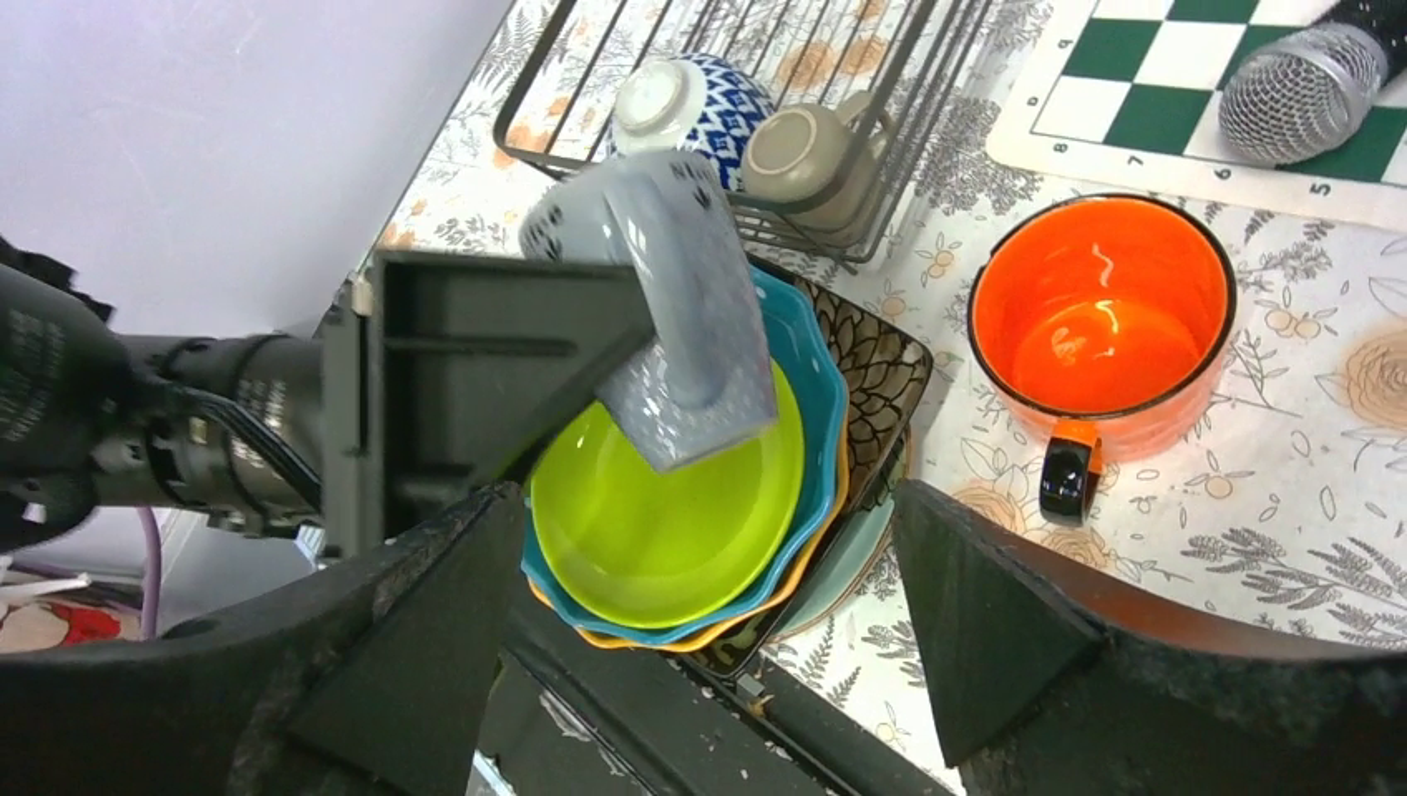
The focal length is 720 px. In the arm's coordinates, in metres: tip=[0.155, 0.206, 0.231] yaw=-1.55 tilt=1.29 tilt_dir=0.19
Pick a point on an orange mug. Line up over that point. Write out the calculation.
Orange mug: at (1100, 307)
Going straight down, the gripper lands at: (959, 596)
Gap right in the picture ≈ 0.082 m
Gap up in the picture ≈ 0.124 m
Picture right, in the arm's axes = (cos(yaw), sin(yaw)) = (cos(-1.55), sin(-1.55)) = (0.021, -1.000)
Picture up, in the arm's axes = (-sin(yaw), cos(yaw)) = (1.000, 0.021)
Move = gap right * picture right + gap up * picture up = 0.082 * (0.021, -1.000) + 0.124 * (1.000, 0.021) = (0.126, -0.079) m
Target = tip + move = (0.155, 0.206) + (0.126, -0.079) = (0.281, 0.127) m
Distance to move = sqrt(0.126^2 + (-0.079)^2) = 0.149 m
Lined up before moving (within 0.02 m)? 0.149 >= 0.02, so no
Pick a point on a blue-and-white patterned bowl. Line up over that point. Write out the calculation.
Blue-and-white patterned bowl: at (691, 103)
Going straight down, the gripper lands at: (959, 596)
Gap right in the picture ≈ -0.102 m
Gap up in the picture ≈ 0.280 m
Picture right, in the arm's axes = (cos(yaw), sin(yaw)) = (cos(-1.55), sin(-1.55)) = (0.021, -1.000)
Picture up, in the arm's axes = (-sin(yaw), cos(yaw)) = (1.000, 0.021)
Move = gap right * picture right + gap up * picture up = -0.102 * (0.021, -1.000) + 0.280 * (1.000, 0.021) = (0.278, 0.108) m
Target = tip + move = (0.155, 0.206) + (0.278, 0.108) = (0.433, 0.314) m
Distance to move = sqrt(0.278^2 + 0.108^2) = 0.298 m
Lined up before moving (within 0.02 m)? 0.298 >= 0.02, so no
